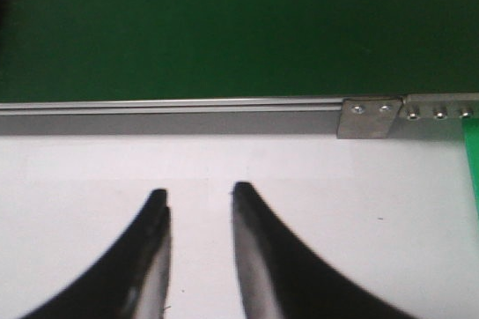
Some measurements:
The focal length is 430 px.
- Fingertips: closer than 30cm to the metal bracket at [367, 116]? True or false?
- True.
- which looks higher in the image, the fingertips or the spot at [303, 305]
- The fingertips.
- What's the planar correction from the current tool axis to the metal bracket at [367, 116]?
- Right 10.7cm, down 3.6cm.
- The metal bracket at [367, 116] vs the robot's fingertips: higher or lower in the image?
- Higher.
